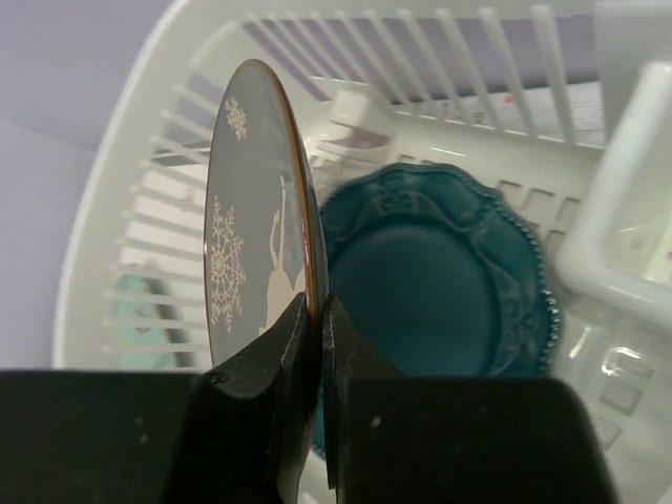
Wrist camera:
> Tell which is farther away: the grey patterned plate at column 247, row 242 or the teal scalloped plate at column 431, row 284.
the teal scalloped plate
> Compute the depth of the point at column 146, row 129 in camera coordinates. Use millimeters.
325 millimeters
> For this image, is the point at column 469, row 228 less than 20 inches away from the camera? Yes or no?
yes
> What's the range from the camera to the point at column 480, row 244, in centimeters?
24.4 centimeters
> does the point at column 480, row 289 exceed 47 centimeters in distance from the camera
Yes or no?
no
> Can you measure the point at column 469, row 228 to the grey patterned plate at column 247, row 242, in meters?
0.132 meters
